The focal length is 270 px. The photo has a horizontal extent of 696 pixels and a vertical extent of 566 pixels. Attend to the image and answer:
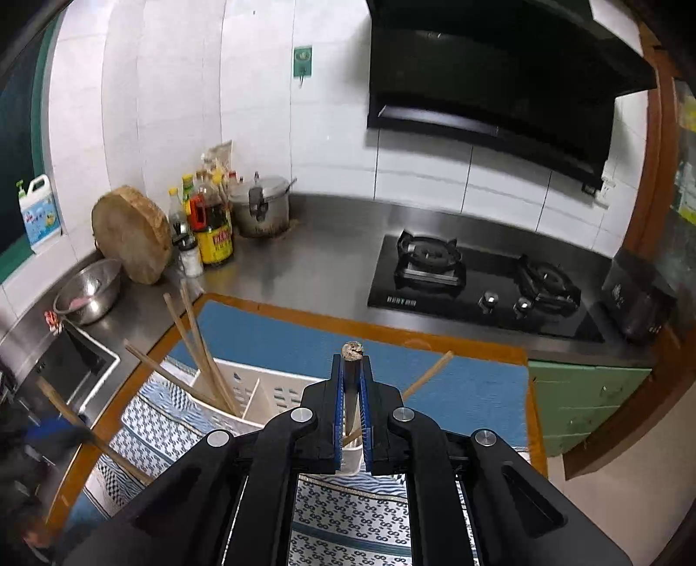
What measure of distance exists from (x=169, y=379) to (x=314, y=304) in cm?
43.5

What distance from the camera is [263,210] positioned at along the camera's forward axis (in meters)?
0.742

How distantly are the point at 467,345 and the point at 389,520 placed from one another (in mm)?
381

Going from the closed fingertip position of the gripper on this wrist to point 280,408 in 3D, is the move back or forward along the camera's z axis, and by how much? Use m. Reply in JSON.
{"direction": "forward", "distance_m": 0.181}

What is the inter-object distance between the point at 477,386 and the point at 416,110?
0.798 meters

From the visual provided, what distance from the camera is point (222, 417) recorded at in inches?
9.19

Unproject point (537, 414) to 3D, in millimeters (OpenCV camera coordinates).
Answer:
(351, 216, 365)

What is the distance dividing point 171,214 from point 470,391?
3.074 feet

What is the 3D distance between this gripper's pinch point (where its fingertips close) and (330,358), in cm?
34.3

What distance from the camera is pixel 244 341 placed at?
48.4 centimetres

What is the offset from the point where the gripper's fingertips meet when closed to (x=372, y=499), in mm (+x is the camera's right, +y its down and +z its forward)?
(32, 226, 145)

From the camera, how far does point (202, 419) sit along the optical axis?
1.147ft

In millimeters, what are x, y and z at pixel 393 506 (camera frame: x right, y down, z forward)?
(60, 268, 262)

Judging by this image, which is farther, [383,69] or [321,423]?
[383,69]

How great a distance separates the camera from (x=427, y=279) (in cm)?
72.1

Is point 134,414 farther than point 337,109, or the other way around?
point 337,109

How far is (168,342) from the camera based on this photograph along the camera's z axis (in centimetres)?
48.9

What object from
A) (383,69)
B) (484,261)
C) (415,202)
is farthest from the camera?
(415,202)

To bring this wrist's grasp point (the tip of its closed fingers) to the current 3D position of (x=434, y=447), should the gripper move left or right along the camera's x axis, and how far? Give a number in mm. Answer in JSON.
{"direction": "right", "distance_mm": 23}

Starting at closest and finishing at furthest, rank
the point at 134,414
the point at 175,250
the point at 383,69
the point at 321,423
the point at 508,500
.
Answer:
the point at 508,500 < the point at 321,423 < the point at 134,414 < the point at 383,69 < the point at 175,250

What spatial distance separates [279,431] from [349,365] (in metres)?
0.050

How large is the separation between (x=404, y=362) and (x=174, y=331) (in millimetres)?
501

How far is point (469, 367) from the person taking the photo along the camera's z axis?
0.427 metres

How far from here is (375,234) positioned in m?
0.968

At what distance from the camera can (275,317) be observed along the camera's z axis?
1.889 feet

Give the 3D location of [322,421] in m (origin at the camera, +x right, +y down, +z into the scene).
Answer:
(-0.008, 0.040, 0.079)

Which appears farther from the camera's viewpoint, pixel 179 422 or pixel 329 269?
pixel 329 269
